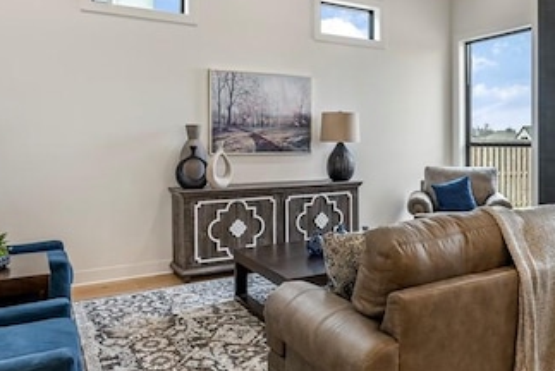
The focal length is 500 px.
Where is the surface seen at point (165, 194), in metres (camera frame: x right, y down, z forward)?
(-1.01, 0.07, 4.95)

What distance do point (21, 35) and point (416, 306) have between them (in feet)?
13.3

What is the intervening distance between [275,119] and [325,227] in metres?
1.25

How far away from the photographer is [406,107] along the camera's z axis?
617cm

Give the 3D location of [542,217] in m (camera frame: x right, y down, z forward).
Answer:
(1.09, 0.13, 1.97)

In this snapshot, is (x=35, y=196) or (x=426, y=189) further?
(x=426, y=189)

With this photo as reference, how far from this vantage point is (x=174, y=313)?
381cm

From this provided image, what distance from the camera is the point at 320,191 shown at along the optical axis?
17.0 ft

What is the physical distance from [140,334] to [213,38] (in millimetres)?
2850

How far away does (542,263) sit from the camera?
72.9 inches

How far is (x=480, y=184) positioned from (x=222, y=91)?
2978 mm

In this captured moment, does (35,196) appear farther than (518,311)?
Yes

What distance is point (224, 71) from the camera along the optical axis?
5.07 metres

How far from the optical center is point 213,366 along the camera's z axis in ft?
9.65

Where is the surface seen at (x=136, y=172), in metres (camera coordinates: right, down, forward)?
(-1.25, -0.14, 4.83)

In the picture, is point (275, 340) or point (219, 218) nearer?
point (275, 340)

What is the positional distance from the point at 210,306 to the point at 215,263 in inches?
33.1

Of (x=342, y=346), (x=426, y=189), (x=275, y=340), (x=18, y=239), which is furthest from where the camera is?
(x=426, y=189)

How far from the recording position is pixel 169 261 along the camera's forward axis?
5012 mm

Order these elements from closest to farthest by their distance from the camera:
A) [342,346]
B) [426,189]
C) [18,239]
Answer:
1. [342,346]
2. [18,239]
3. [426,189]

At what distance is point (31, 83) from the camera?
4.43 m

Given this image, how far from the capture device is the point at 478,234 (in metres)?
1.82

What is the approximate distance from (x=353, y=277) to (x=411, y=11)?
16.5 ft
